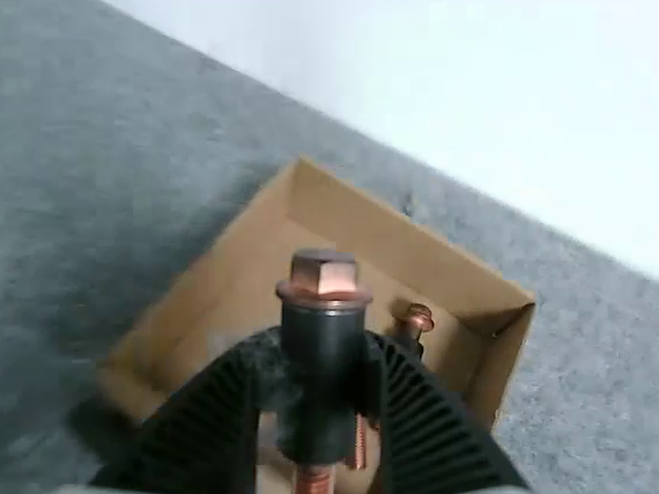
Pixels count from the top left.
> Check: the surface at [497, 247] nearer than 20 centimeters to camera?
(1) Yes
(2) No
2
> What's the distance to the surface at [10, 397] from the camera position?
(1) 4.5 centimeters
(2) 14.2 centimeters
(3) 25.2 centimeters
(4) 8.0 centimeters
3
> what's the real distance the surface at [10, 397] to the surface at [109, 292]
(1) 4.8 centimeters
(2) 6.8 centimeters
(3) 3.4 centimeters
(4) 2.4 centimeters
2
